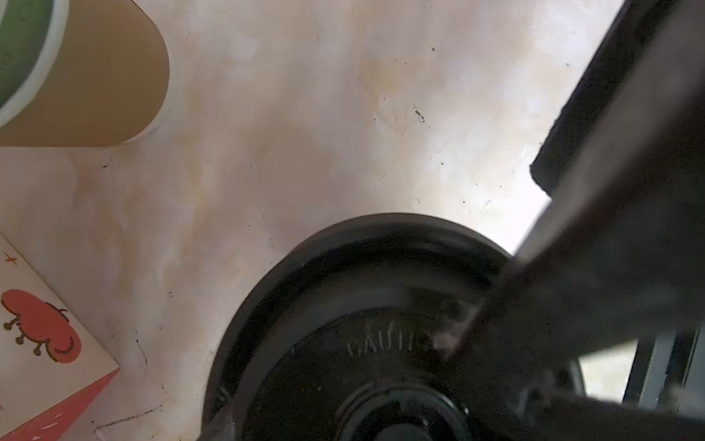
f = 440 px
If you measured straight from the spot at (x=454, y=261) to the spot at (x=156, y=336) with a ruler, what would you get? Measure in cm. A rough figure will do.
18 cm
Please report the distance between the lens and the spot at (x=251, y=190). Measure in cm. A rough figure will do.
22 cm
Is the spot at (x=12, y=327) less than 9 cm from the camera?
no
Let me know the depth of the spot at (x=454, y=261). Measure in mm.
97 mm
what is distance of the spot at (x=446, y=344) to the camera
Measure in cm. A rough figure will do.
8 cm
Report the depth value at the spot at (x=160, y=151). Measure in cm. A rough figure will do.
23 cm
